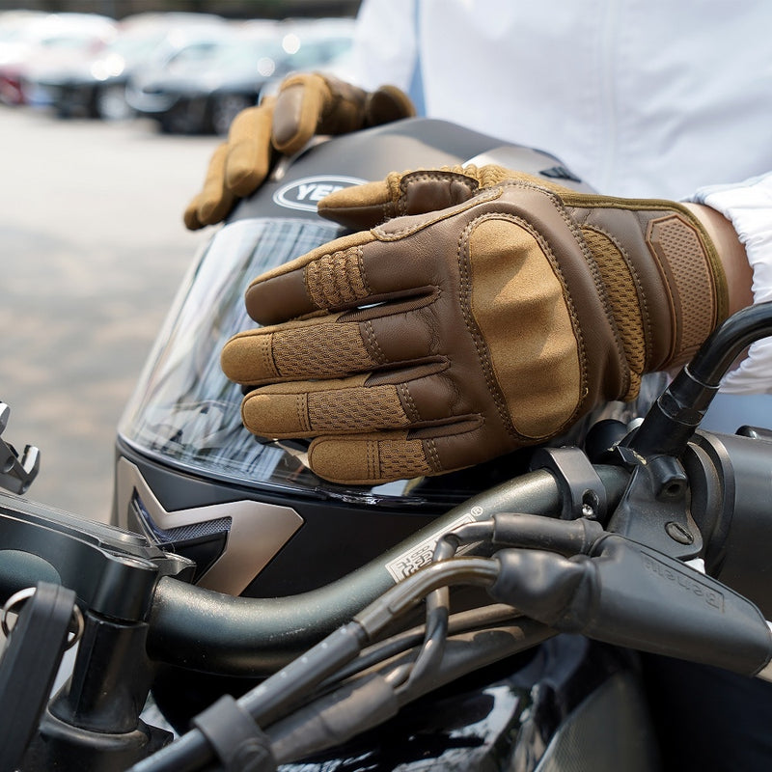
For the clear helmet visor at x=211, y=403 and the motorcycle handlebar at x=329, y=605, how much farther from the camera is the first, in cm? 11.0
If I'm looking through this camera, how far away is the tan leather glove at x=469, y=321, in cm? 55.6
For the log: distance between the glove cuff at x=654, y=278 and the tan leather glove at x=469, y=321, in cm? 9.3
Checking: how far is the glove cuff at x=654, y=278 from my camera right now, in cm? 58.8
I'd like the distance from the camera to the black motorcycle helmet at x=243, y=471. Use cm. 60.8
Determine whether the spot at x=137, y=517 or the spot at x=710, y=457 is closer to the camera. spot at x=710, y=457
Guess how far the spot at x=374, y=454 is from the lens. Use cm. 57.3
